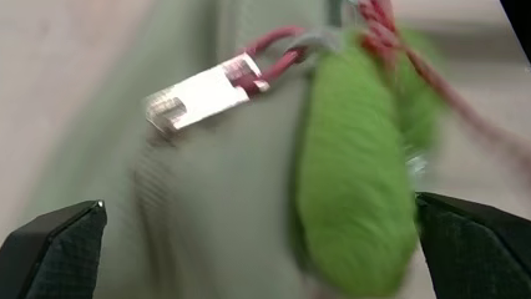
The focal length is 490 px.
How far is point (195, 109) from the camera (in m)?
0.103
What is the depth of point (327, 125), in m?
0.097
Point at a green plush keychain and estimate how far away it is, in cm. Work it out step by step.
Location: (372, 115)
Edge pixels: (299, 155), (406, 175)
Size in pixels = √((406 − 299)² + (175 − 155)²) = 109 px
True size ≈ 2.1 cm
Depth = focal length × true size ÷ size in pixels = 490 × 2.1 ÷ 109 = 9.4 cm
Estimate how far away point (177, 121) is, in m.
0.101
